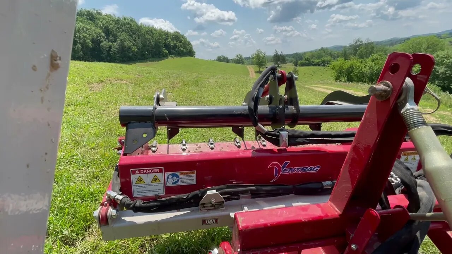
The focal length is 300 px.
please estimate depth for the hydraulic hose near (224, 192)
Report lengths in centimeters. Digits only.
114.8

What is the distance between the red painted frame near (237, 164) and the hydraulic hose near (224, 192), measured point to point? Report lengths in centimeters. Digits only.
12.0

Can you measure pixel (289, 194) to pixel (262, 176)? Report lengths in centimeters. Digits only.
12.6

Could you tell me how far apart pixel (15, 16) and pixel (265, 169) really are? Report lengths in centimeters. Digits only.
94.7

